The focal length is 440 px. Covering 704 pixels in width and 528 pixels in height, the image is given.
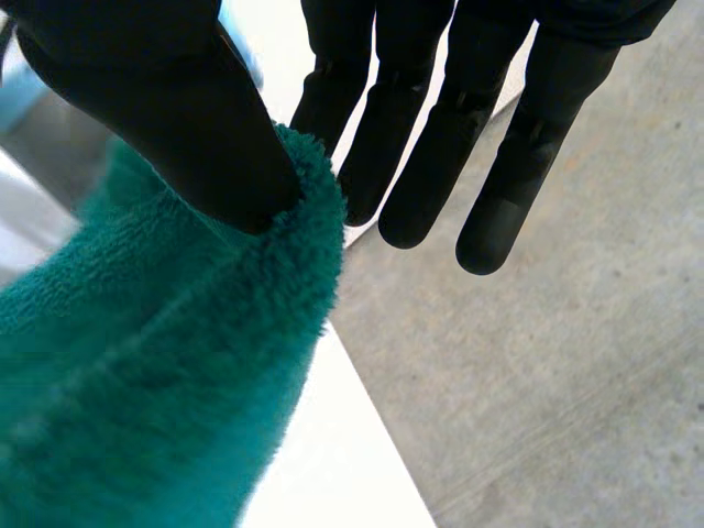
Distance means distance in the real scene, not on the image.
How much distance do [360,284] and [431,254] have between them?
181 mm

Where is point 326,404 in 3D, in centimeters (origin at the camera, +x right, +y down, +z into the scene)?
(-3.5, 23.1, 69.5)

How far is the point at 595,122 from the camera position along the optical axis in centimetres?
83.2

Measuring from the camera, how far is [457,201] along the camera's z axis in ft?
3.093

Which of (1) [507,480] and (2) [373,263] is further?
(2) [373,263]

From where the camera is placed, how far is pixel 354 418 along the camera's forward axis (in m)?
0.748

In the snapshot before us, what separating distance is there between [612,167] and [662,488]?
52.0cm

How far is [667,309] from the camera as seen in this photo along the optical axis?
0.652 metres

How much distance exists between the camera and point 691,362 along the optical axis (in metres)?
0.611

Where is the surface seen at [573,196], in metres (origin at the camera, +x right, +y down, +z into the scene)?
(0.419, -0.119, 0.801)

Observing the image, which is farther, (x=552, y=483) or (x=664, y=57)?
(x=664, y=57)

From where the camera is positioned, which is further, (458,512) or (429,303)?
(429,303)

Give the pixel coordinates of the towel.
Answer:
[154, 373]

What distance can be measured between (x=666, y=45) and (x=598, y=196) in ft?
1.077

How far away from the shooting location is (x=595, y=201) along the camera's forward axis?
0.774 metres

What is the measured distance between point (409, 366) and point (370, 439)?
0.171 metres

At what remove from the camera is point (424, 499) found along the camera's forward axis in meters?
0.738

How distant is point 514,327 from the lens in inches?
30.28
